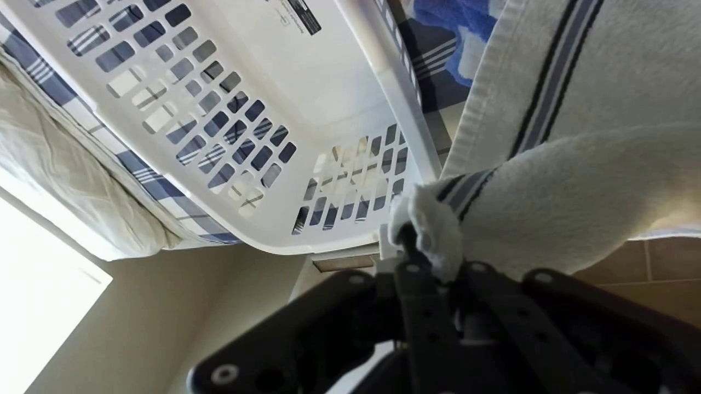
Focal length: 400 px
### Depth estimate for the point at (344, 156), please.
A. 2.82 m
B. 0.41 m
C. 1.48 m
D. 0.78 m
D

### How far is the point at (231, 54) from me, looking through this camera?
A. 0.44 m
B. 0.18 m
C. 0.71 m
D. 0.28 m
C

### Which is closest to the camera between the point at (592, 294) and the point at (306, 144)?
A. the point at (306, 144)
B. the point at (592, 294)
B

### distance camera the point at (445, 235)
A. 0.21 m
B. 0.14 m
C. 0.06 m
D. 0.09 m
B

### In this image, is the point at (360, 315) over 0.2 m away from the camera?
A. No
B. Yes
A

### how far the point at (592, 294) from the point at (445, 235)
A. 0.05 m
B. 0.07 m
A

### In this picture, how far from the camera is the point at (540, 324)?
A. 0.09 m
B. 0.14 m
A

